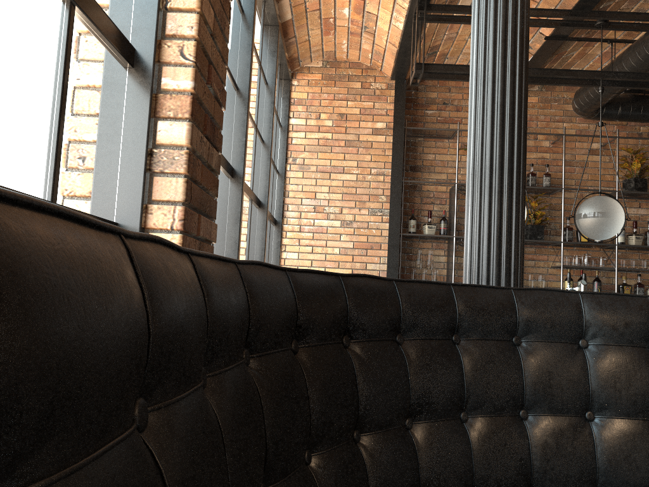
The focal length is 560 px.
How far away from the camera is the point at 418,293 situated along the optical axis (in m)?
1.27

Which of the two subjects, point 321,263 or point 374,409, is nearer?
point 374,409

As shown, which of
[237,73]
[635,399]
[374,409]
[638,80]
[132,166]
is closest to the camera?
[374,409]

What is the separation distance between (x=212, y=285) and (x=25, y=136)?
2.80 ft

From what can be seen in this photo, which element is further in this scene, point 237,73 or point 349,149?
point 349,149

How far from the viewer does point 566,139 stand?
6.36m

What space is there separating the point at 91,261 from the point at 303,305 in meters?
0.64

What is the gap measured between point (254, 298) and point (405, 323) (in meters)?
0.53

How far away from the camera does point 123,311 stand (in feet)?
1.11

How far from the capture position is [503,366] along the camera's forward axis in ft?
4.37

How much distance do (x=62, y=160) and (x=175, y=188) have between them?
42cm

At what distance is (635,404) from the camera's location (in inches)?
53.4

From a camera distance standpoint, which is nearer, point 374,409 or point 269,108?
point 374,409

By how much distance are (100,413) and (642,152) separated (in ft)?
23.5

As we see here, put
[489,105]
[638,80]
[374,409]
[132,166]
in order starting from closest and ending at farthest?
[374,409] → [132,166] → [489,105] → [638,80]

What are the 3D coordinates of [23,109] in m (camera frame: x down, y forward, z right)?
(-0.29, 1.21, -0.65)

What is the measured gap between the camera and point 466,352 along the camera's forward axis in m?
1.31

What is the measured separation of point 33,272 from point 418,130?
21.0ft

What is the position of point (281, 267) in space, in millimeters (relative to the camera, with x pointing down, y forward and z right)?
(40, 930, -72)

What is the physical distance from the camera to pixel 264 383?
2.52 feet

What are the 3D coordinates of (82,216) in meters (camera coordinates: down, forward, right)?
(-0.02, 0.34, -0.15)

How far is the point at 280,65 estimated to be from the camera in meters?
5.65

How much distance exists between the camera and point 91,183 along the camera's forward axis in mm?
1558
